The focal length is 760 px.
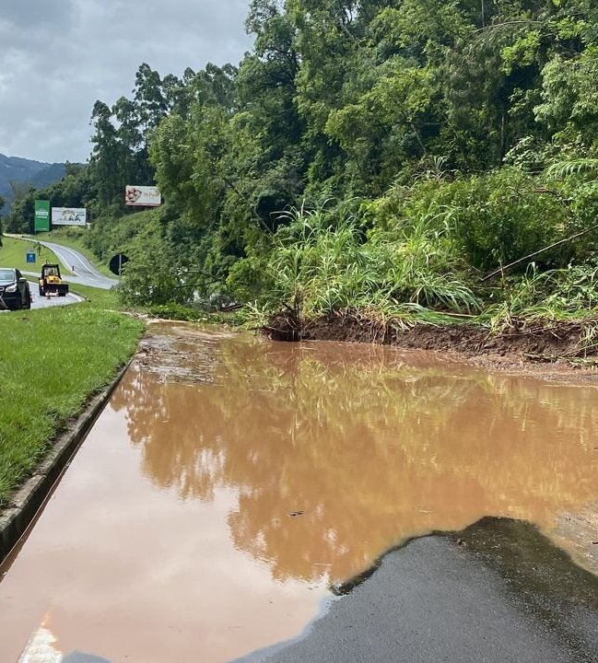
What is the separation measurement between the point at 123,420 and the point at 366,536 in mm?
4745

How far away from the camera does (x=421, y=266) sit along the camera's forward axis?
60.6ft

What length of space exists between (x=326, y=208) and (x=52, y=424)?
35335 mm

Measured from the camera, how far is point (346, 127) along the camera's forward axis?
38.6m

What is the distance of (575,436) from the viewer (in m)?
8.07

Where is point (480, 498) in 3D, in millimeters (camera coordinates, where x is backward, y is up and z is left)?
(-5929, -1321, -1433)

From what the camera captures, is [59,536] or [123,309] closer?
[59,536]

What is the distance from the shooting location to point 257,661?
3401 mm

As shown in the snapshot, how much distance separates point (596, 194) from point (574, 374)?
591 cm

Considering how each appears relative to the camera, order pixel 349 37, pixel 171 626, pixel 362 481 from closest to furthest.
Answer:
pixel 171 626 < pixel 362 481 < pixel 349 37

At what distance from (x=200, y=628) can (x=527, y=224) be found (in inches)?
592

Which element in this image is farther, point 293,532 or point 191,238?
point 191,238

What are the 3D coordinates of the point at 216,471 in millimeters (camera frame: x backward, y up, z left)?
(-6935, -1284, 762)

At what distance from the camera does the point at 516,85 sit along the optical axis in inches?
1390

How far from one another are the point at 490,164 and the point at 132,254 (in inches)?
701

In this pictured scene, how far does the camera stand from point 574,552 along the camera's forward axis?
15.5 feet

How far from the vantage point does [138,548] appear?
4.91 metres

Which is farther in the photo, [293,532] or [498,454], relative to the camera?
[498,454]

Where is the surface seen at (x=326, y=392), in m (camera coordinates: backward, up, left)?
(-11.23, -0.91, -0.41)

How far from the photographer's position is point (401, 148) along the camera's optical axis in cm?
3848

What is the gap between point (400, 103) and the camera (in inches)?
1493

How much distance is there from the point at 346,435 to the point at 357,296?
10.8 m

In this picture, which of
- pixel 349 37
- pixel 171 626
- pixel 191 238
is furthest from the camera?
pixel 191 238
